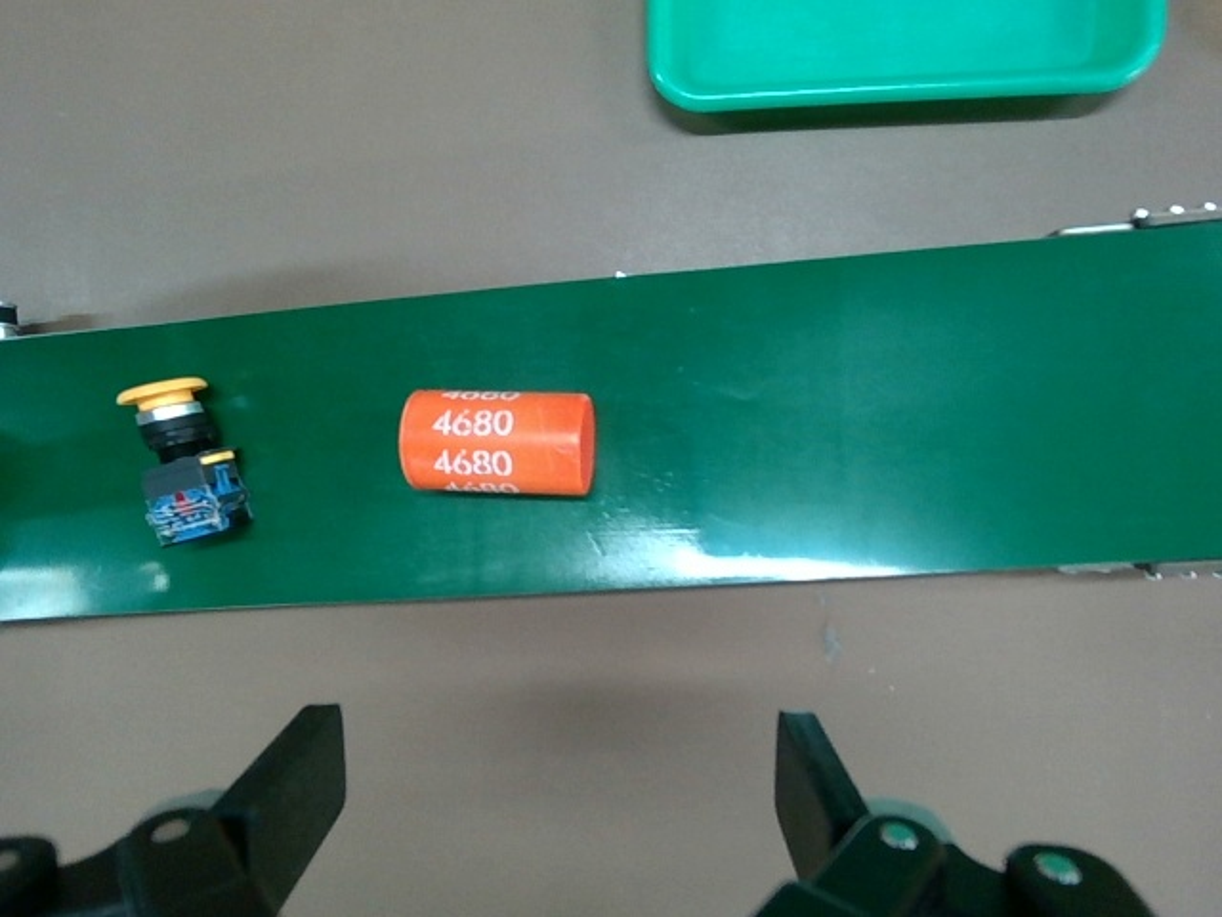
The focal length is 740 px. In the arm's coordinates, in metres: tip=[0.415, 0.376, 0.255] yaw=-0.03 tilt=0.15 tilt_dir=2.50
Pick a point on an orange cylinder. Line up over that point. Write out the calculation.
Orange cylinder: at (464, 440)
Going straight down, the gripper lands at: (637, 574)
Error right in the image: about -0.073 m
Error up in the image: about 0.065 m
Image right, in the arm's axes = (cos(yaw), sin(yaw)) = (cos(-0.03), sin(-0.03)) = (1.000, -0.030)
Image up, in the arm's axes = (-sin(yaw), cos(yaw)) = (0.030, 1.000)
Move = error right * image right + error up * image up = -0.073 * (1.000, -0.030) + 0.065 * (0.030, 1.000) = (-0.071, 0.067) m
Goal = tip + move = (0.415, 0.376) + (-0.071, 0.067) = (0.344, 0.443) m
Length of the move = sqrt((-0.071)^2 + 0.067^2) = 0.098 m
Already lined up (within 0.02 m)? 0.098 >= 0.02, so no
